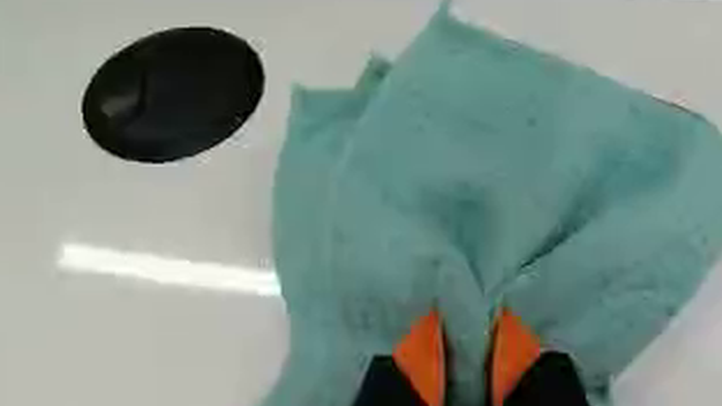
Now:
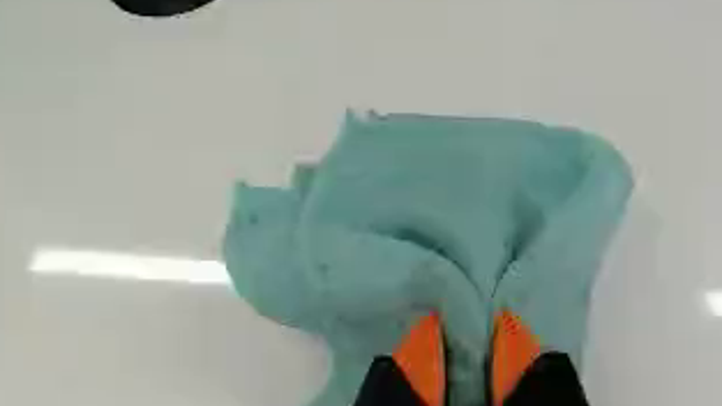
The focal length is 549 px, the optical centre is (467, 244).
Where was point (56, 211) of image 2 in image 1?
out of view
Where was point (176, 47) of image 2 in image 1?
[170, 218]
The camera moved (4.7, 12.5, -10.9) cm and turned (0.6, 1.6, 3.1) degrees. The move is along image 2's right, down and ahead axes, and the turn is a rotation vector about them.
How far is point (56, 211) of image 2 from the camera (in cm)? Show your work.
In image 1: out of view, so can't triangulate
Depth by eye ~ 29.4 cm
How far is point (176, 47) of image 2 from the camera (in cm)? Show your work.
In image 1: (170, 218)
Lens distortion: small
With the camera's turn undone = (170, 218) rotated by (-0.6, -1.6, -3.1) degrees = (149, 240)
Disparity in y = 240 - 47 = 193 px
Pixels from centre = 240 - 244 = -4 px
Depth = (focal length * move down - pixels from centre * move ahead) / disparity = (549 * 12.5 - (-4) * (-10.9)) / 193 = (6862.5 - 43.6) / 193 = 6818.9 / 193 = 35.3 cm
